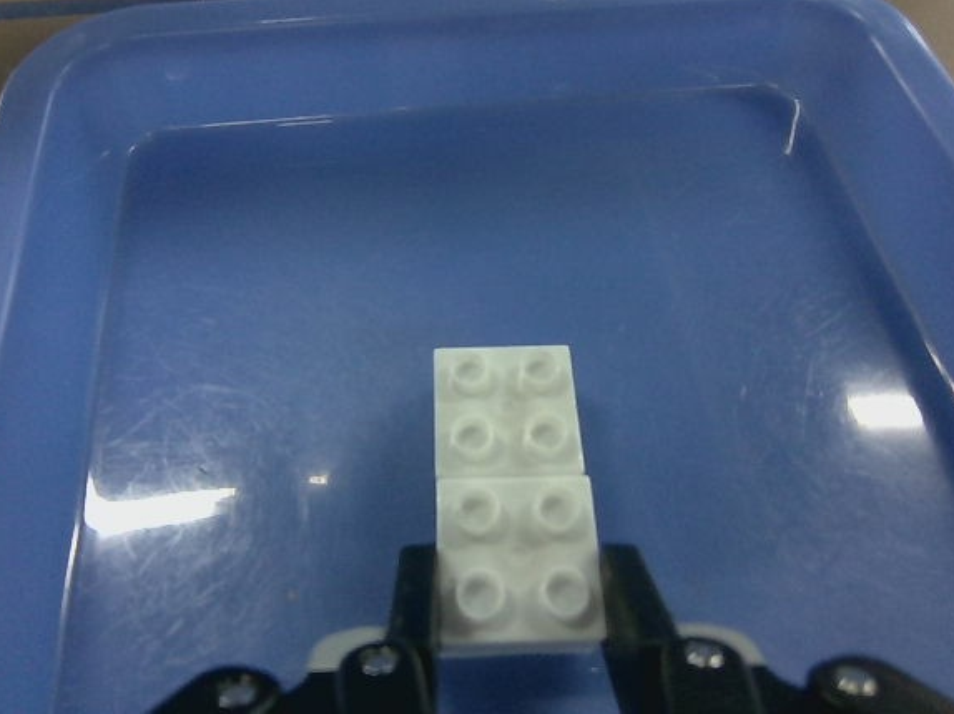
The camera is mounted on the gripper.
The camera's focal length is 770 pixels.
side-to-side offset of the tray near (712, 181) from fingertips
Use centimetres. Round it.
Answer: right 7
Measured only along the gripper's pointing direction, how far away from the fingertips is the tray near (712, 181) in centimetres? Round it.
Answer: 9
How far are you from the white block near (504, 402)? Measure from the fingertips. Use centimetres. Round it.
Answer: 4
